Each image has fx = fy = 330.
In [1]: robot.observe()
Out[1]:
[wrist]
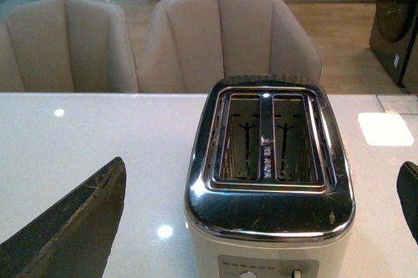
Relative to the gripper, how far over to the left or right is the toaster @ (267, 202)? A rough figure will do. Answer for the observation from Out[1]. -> I'd say 20 millimeters to the right.
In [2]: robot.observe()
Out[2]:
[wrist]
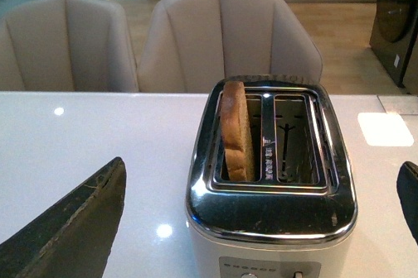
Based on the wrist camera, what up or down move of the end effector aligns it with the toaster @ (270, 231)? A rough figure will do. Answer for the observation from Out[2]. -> Estimate: 151 millimeters down.
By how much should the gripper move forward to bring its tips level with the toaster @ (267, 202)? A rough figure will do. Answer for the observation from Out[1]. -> The toaster @ (267, 202) is 122 millimeters ahead.
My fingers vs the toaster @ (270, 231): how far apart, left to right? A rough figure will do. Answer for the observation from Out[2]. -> 21 millimeters to the right, more or less.
